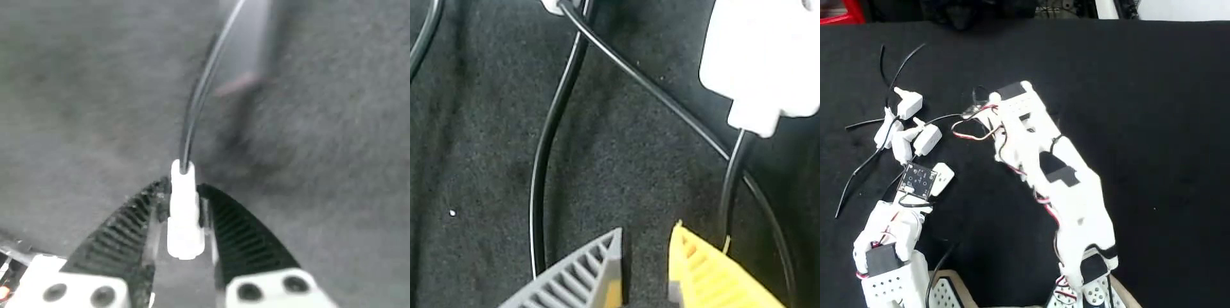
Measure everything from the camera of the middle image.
Report the point-to-point distance between the outlet socket at (x=789, y=15) and the spot at pixel (x=771, y=283). [millimetres] Roughly is fine. Reply in plain English. -> Going straight from the outlet socket at (x=789, y=15) to the spot at pixel (x=771, y=283) covers 73 mm.
Estimate the distance from the camera to the spot at pixel (x=803, y=8). [millimetres] Roughly is fine. Reply in plain English. -> From the viewpoint of this photo, the spot at pixel (x=803, y=8) is 115 mm away.
what is distance of the spot at pixel (x=509, y=22) to the camera
[millimetres] Roughly is fine. Reply in plain English. -> The spot at pixel (x=509, y=22) appears at a camera distance of 171 mm.
